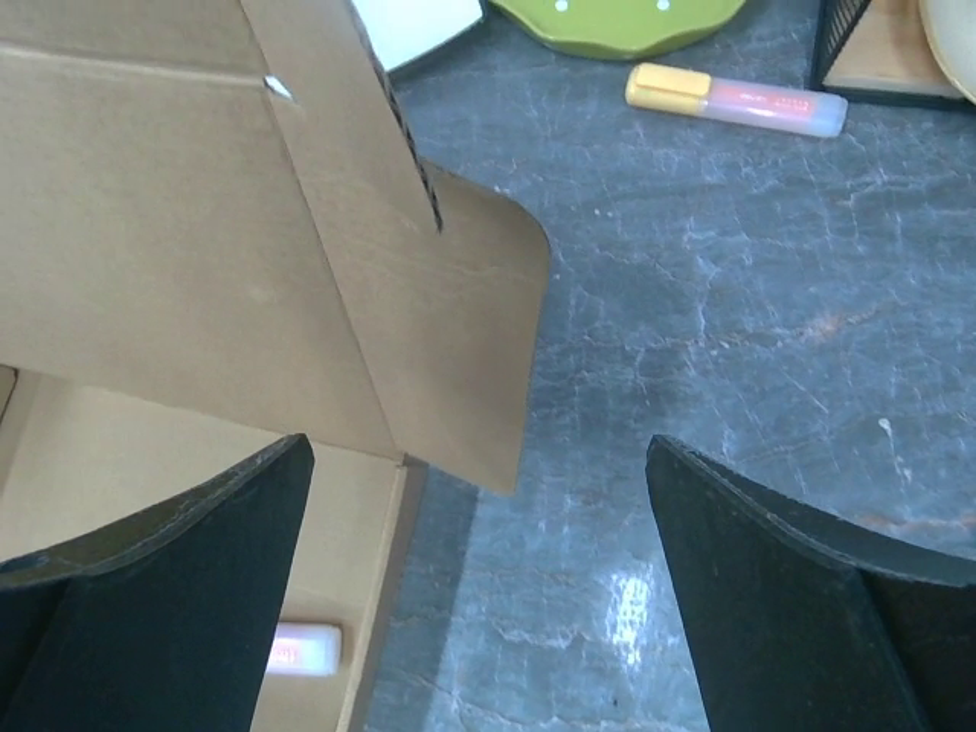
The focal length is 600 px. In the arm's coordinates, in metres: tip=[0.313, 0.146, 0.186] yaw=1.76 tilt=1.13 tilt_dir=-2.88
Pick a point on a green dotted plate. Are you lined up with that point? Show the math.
Green dotted plate: pixel (598, 29)
Going straight down, the gripper lands at: (532, 491)
Gap right in the picture ≈ 0.050 m
Gap up in the picture ≈ 0.265 m
Picture right, in the arm's axes = (cos(yaw), sin(yaw)) = (cos(1.76), sin(1.76)) = (-0.188, 0.982)
Picture up, in the arm's axes = (-sin(yaw), cos(yaw)) = (-0.982, -0.188)
Move = gap right × picture right + gap up × picture up = 0.050 × (-0.188, 0.982) + 0.265 × (-0.982, -0.188) = (-0.270, -0.001) m
New position = tip + move = (0.313, 0.146) + (-0.270, -0.001) = (0.043, 0.145) m
Length of the move = √((-0.270)² + (-0.001)²) = 0.270 m
Lined up (within 0.02 m)? 0.270 ≥ 0.02, so no
